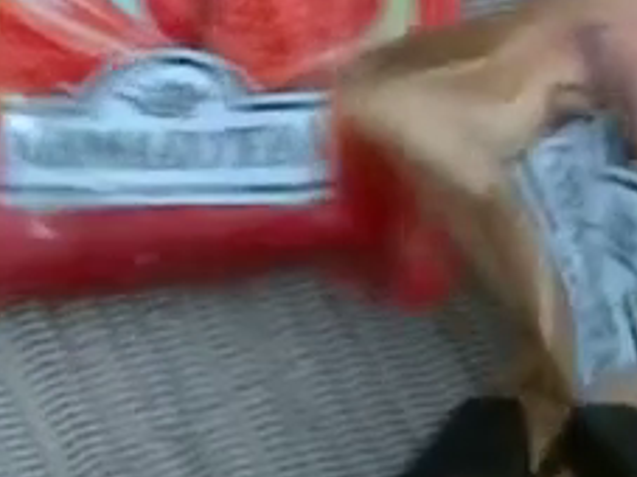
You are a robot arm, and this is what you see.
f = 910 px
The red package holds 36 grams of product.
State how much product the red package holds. 36 grams
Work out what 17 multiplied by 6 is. 102
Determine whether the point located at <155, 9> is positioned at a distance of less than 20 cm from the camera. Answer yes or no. Yes.
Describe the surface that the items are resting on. They are on a grey, ribbed or woven-looking surface.
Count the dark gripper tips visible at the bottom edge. Two
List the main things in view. A red package, a brown and tan package, dark gripper tips
